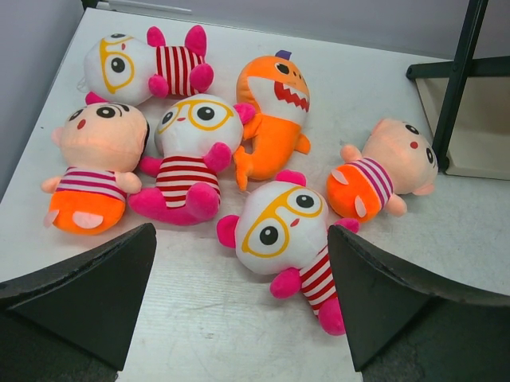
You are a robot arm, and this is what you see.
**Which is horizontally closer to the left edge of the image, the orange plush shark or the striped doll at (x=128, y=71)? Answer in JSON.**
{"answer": "the striped doll"}

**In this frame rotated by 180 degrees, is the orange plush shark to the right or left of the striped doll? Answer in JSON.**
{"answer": "left"}

